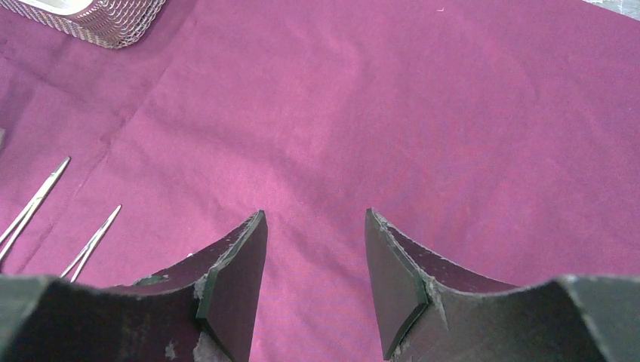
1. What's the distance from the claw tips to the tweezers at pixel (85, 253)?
24.2 centimeters.
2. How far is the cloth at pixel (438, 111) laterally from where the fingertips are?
10.4 centimeters right.
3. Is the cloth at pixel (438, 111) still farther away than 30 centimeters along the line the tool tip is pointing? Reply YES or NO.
NO.
